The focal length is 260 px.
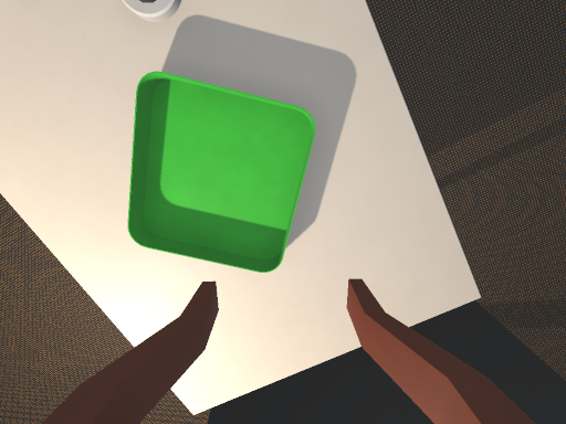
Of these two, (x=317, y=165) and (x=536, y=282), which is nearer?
(x=317, y=165)

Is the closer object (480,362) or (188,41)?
(188,41)

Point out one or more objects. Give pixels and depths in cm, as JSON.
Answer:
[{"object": "tray", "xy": [216, 171], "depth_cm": 44.8}]

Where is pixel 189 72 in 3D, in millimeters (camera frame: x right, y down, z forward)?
(-146, -219, 407)

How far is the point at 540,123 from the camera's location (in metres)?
1.123

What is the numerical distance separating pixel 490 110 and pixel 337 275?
3.728 feet

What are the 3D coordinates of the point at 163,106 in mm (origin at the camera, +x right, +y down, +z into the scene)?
(-194, -170, 419)

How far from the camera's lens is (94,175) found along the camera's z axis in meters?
0.457

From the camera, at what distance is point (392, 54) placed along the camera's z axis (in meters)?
1.058

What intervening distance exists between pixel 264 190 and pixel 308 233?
4.51 inches

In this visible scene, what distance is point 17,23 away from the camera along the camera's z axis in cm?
39.2

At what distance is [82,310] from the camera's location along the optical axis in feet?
4.744

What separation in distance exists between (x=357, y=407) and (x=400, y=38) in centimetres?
125.0

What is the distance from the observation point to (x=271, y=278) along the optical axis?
51.0cm

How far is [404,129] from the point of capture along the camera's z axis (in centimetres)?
42.6

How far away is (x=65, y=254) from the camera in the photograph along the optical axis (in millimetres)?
503

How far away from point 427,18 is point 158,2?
109.5 cm

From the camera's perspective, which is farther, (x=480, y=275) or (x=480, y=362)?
(x=480, y=275)
